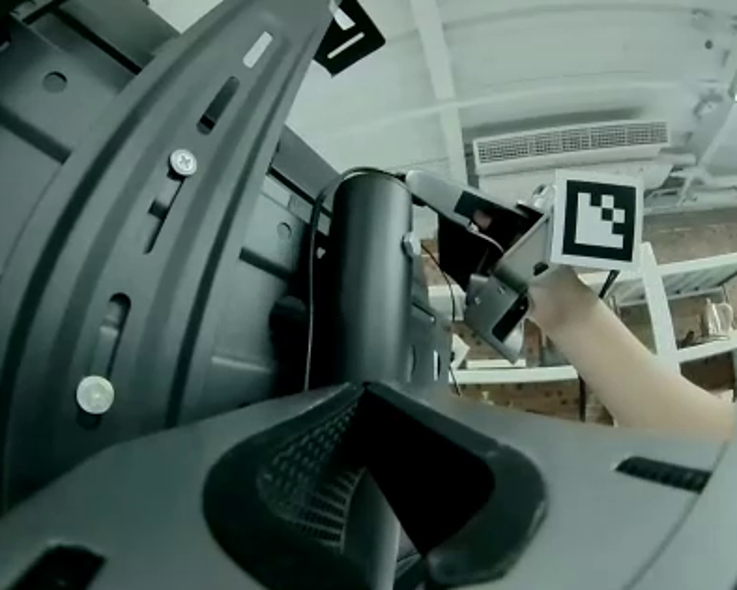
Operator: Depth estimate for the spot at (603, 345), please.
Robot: 0.196m.
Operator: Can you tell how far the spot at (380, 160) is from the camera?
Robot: 1.934m.
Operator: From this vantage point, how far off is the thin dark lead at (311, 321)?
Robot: 0.137m.
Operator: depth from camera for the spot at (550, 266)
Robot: 0.173m.
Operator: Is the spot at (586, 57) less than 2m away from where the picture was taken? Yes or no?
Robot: Yes.
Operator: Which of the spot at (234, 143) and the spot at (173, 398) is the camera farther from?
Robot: The spot at (234, 143).
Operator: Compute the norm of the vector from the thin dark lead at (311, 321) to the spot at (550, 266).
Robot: 0.158m.
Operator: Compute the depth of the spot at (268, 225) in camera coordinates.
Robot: 0.136m.
